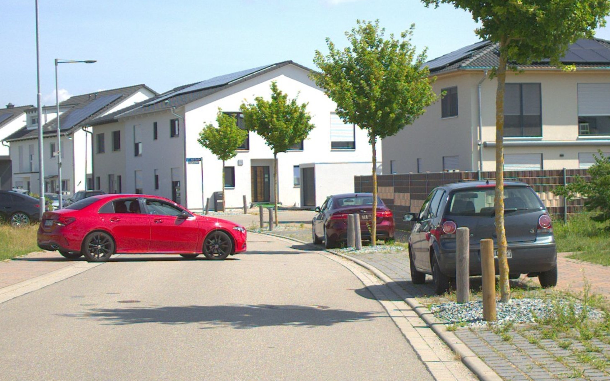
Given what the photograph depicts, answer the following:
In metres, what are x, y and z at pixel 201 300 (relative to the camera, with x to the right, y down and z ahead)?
(-1.34, 1.43, 18.53)

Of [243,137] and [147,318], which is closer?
[147,318]

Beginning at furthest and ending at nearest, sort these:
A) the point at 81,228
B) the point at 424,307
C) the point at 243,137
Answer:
the point at 243,137
the point at 81,228
the point at 424,307

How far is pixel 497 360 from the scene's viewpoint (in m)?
11.9

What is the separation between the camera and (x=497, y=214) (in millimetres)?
18530

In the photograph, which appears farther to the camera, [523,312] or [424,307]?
[424,307]

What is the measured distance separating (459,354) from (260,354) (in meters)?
1.78

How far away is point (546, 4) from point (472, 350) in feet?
13.8

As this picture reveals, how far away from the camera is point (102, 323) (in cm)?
1537

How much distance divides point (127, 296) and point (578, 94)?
3930cm

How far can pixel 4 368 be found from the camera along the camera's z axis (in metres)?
11.7

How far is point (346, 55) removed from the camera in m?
35.0

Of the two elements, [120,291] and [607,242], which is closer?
[120,291]

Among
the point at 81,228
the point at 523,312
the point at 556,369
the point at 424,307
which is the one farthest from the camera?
the point at 81,228

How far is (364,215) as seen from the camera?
35.9 metres

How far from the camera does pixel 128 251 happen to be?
97.3ft

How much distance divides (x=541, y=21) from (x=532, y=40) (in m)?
0.37

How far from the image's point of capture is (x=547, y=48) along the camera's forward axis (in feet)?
50.1

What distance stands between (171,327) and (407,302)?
4.19 meters

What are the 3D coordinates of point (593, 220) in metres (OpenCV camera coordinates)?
(7.66, 0.79, 37.82)

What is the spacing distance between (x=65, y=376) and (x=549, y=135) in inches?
1810

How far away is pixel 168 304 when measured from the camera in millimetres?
17806

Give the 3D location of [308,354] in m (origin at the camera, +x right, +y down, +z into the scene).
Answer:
(0.03, 1.45, 12.69)
